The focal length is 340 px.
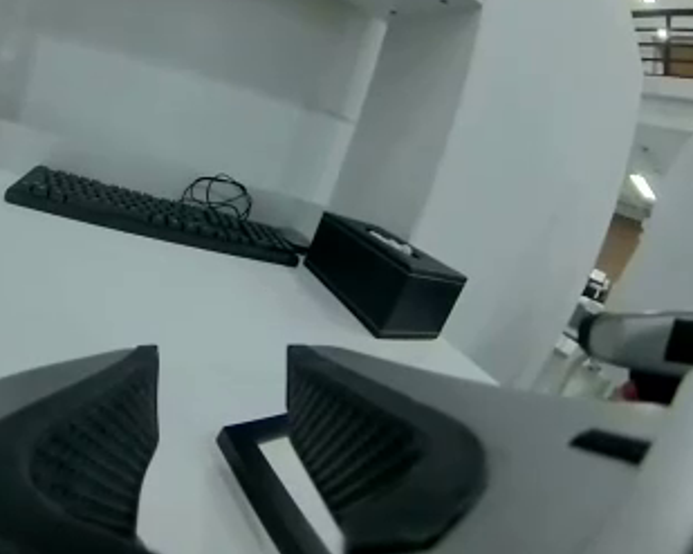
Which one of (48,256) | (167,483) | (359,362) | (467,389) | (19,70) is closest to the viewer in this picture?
(467,389)

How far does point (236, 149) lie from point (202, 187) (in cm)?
11.4

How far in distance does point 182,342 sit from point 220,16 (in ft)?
1.86

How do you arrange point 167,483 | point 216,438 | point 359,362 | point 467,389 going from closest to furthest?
point 467,389, point 359,362, point 167,483, point 216,438

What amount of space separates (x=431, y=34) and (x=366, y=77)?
18.6 cm

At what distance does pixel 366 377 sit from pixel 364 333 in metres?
0.36

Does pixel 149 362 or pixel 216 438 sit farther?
pixel 216 438

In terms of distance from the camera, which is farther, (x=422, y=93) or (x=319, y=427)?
(x=422, y=93)

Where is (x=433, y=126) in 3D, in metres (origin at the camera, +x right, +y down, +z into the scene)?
(0.156, -0.238, 0.543)

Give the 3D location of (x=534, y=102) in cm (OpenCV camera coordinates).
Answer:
(36.2, -28.7, 56.7)

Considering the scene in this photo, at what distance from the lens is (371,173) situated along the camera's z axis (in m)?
0.65

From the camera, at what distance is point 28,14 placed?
0.28 meters

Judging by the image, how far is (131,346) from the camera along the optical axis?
225 millimetres

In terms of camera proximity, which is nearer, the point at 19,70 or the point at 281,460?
the point at 281,460

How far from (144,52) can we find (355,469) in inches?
25.33

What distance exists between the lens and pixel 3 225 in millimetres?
236

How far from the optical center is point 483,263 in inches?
27.35

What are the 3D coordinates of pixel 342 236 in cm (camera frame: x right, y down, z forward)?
(-0.5, -5.8, 50.8)

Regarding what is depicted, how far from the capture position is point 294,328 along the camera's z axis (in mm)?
372

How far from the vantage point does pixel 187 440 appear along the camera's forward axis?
189 millimetres

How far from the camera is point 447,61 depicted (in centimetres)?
51.7

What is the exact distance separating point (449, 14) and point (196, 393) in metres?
0.67

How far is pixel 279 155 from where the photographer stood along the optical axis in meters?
0.66
